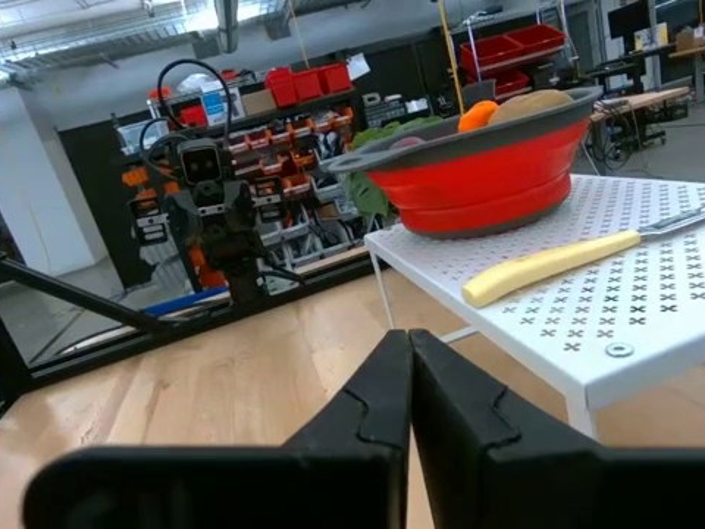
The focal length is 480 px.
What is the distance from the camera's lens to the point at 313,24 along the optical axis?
15.973 feet

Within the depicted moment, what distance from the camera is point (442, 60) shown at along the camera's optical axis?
5.05m

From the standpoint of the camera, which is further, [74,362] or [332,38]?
[332,38]

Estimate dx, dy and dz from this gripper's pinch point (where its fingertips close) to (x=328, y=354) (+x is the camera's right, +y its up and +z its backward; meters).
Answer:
(-0.040, -0.086, -0.441)

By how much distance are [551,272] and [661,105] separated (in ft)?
10.63

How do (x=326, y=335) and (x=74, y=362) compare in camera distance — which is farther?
(x=74, y=362)

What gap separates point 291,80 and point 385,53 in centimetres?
312.4

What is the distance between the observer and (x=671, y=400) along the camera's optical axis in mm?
332

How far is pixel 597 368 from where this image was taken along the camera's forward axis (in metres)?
0.17

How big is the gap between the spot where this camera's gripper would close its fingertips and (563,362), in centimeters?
10.4

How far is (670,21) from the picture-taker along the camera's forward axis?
500.3cm

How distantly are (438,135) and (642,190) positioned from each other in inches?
7.54

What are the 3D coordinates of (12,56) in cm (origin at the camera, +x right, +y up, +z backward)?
(-319.2, 195.1, -443.2)

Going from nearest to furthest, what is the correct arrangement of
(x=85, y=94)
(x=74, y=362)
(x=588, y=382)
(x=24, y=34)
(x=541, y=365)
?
(x=588, y=382), (x=541, y=365), (x=74, y=362), (x=24, y=34), (x=85, y=94)

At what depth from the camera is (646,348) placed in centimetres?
17.4

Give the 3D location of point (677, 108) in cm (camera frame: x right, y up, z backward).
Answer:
(206.5, 99.4, -293.8)

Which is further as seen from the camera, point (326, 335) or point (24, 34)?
point (24, 34)

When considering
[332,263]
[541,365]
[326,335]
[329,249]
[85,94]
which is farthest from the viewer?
[85,94]

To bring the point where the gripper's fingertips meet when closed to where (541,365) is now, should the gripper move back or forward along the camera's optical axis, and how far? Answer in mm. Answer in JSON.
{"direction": "forward", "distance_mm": 85}

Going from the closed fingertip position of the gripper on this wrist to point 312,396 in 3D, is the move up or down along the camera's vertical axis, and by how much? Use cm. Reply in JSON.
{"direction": "down", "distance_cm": 11.4}

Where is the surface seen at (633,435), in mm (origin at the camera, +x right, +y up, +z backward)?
(189, -115, -312)

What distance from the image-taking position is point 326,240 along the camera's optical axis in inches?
97.01

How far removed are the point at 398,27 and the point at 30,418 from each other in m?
5.26

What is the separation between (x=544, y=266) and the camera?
0.25 m

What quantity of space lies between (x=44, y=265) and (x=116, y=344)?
205.97 inches

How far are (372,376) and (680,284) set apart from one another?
19.9 centimetres

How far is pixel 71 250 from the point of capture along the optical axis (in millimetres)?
5107
